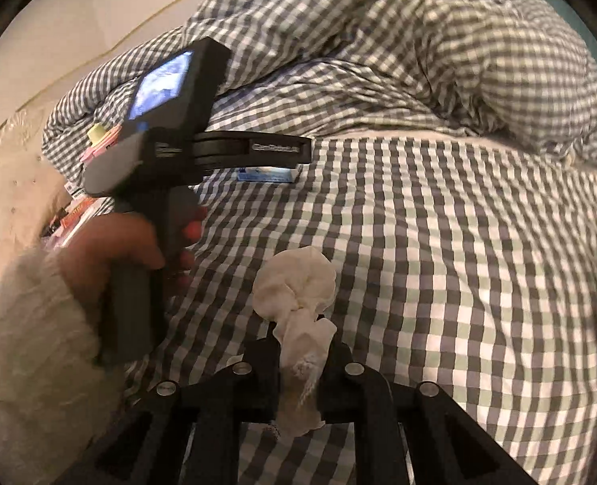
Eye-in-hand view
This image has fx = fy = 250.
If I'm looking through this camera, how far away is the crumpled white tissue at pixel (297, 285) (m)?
0.12 m
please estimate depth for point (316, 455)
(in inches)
4 in
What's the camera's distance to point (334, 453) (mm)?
96 mm
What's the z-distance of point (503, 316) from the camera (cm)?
12 cm
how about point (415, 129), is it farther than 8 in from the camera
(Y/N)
Y
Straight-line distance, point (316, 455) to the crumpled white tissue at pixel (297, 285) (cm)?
10 cm
